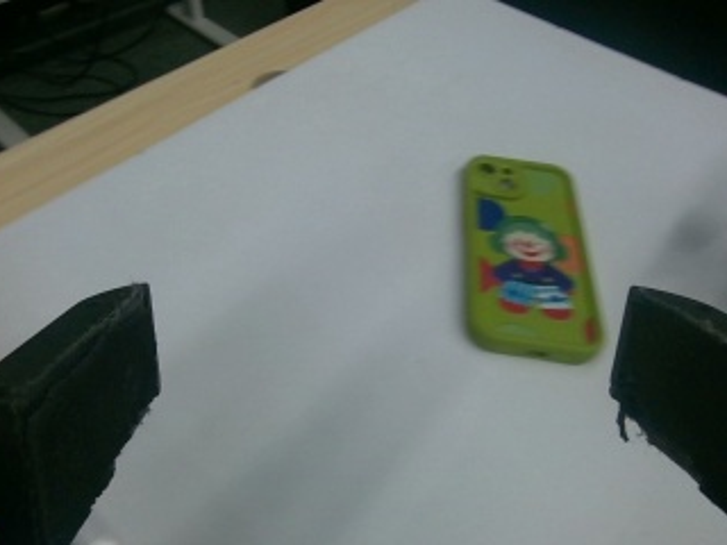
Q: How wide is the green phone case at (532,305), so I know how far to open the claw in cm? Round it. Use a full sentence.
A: The real width of the green phone case at (532,305) is roughly 8cm.
